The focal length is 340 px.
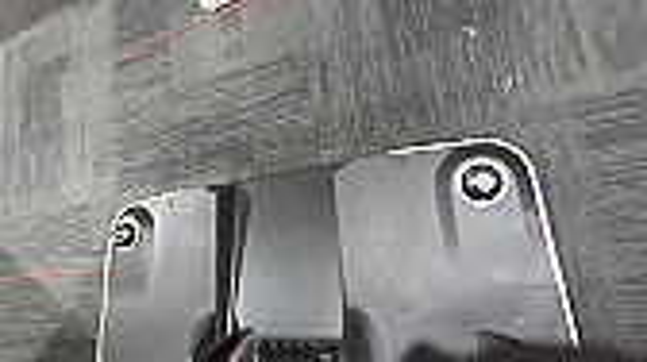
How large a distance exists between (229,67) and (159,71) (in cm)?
23.2

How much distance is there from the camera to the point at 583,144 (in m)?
0.578

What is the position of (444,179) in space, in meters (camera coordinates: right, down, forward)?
(0.152, -0.006, 0.392)

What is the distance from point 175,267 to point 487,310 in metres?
0.435

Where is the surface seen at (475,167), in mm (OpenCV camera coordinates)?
(182, -19, 379)

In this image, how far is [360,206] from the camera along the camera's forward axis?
429 mm

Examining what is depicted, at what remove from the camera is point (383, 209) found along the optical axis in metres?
0.416

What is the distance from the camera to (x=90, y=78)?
1046mm

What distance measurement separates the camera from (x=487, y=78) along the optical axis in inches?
25.34

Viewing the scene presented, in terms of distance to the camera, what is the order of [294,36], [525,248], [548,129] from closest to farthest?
[525,248], [548,129], [294,36]

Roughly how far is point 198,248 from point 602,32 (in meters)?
0.773

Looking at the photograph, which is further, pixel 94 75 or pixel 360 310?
pixel 94 75

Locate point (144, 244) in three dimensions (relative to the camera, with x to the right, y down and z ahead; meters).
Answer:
(-0.281, 0.100, 0.556)

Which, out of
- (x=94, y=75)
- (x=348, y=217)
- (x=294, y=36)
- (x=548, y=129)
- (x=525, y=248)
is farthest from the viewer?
(x=94, y=75)

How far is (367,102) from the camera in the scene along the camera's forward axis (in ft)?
2.381

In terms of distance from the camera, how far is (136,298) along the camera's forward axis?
543 mm

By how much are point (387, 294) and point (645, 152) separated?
1.685 ft

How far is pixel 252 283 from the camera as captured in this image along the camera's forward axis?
49.9 cm

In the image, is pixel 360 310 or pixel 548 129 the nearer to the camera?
pixel 360 310

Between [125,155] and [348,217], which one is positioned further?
[125,155]

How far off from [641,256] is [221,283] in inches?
26.10

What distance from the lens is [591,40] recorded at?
58.6 centimetres

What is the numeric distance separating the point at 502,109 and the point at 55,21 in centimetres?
139.3
